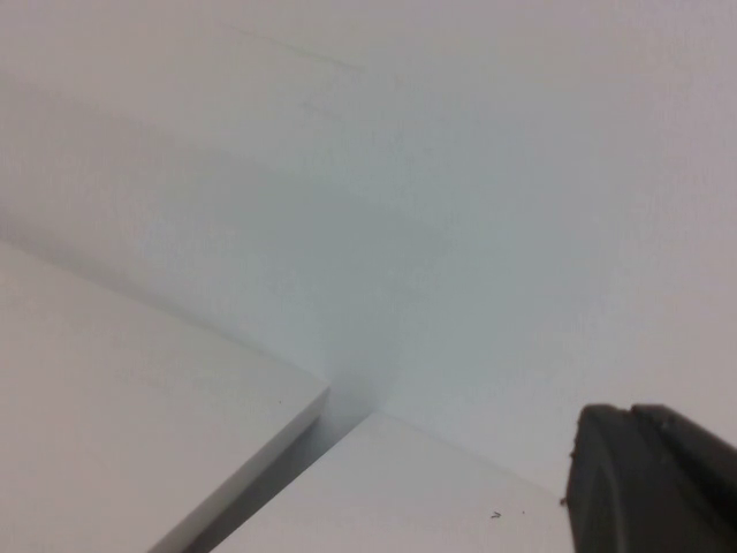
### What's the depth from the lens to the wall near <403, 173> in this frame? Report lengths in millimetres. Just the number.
492

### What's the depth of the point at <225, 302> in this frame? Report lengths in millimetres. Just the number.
592

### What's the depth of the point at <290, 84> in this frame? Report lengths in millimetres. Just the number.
512

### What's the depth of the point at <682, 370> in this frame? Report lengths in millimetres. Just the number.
450

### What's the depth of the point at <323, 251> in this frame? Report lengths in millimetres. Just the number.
537

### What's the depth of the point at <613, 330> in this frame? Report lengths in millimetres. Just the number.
461

